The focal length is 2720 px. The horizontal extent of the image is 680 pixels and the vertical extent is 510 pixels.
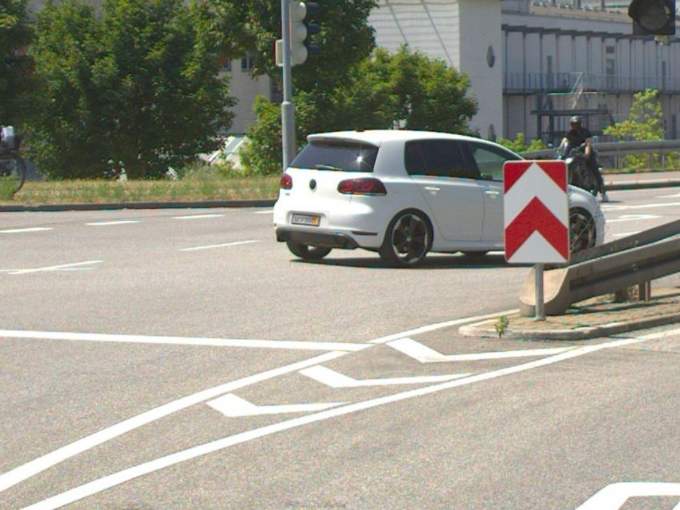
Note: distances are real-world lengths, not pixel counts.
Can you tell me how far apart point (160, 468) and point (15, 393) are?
116 inches

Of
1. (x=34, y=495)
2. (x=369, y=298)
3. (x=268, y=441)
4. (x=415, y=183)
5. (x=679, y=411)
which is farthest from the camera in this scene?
(x=415, y=183)

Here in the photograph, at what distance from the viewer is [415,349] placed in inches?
726

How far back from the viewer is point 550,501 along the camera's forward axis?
11.5m

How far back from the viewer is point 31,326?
1956cm

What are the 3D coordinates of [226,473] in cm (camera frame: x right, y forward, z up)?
(-50, 1203, -96)

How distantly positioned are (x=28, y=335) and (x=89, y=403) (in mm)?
4358

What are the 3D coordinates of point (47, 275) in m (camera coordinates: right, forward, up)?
(-2.74, 25.50, -0.19)

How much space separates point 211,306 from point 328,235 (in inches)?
281

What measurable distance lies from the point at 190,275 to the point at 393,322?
5823mm

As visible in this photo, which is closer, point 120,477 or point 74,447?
point 120,477

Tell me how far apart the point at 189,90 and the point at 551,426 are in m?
64.8

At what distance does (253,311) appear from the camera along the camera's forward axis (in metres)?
21.7

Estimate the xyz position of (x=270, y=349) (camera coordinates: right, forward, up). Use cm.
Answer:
(-47, 1823, -63)

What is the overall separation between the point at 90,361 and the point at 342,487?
5656mm

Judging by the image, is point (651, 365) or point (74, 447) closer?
point (74, 447)

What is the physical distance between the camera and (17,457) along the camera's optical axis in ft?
40.3

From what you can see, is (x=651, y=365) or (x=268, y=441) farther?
(x=651, y=365)

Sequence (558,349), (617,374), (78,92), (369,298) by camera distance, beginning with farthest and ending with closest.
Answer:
(78,92)
(369,298)
(558,349)
(617,374)

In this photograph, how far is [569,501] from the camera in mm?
11543

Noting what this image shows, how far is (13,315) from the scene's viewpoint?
20255 mm

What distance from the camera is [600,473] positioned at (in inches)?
490

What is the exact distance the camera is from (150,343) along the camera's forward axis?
728 inches
